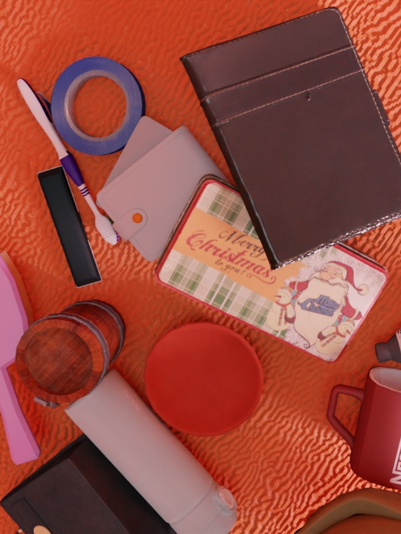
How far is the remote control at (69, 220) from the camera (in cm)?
69.6
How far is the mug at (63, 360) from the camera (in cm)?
66.9
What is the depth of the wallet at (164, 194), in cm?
67.1
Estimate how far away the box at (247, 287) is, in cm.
65.9
